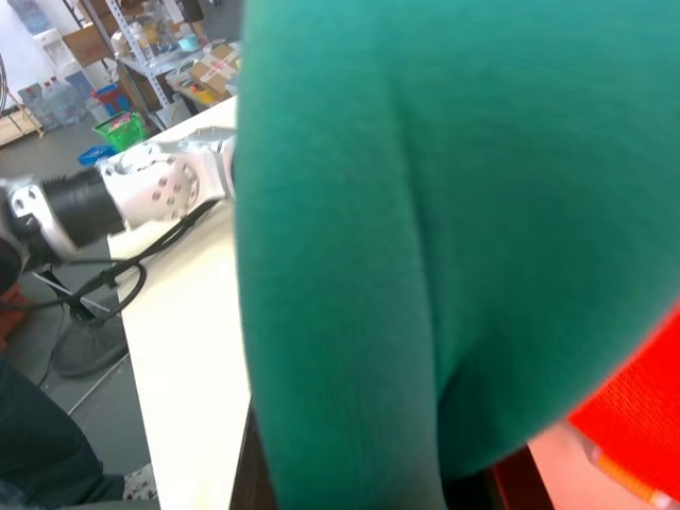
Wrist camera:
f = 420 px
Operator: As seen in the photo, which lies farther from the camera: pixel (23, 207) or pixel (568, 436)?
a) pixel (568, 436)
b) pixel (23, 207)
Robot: b
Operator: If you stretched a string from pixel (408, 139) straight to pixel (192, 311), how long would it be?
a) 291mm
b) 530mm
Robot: a
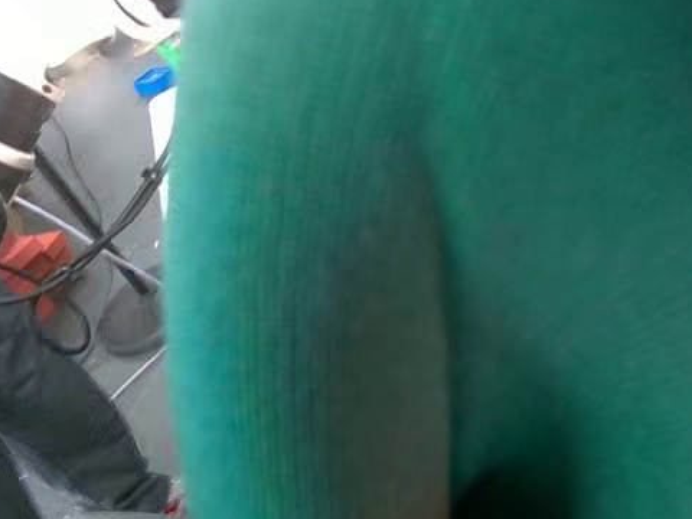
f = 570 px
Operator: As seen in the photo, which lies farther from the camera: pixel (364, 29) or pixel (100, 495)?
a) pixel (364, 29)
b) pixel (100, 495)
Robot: b
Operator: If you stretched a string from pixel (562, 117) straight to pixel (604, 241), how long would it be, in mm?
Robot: 12mm
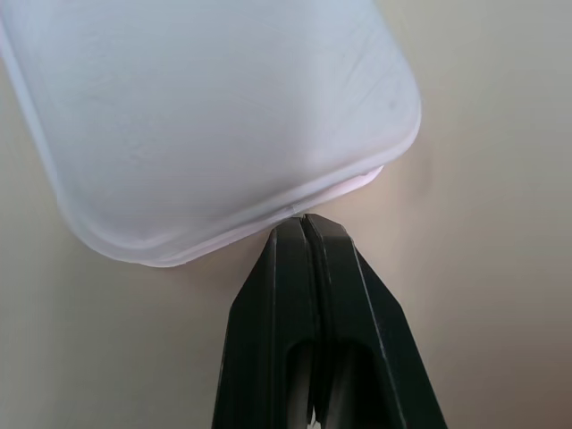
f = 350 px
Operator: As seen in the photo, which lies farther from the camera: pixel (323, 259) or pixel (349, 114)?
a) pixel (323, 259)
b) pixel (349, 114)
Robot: b
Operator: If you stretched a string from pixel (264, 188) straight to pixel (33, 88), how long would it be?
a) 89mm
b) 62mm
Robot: b
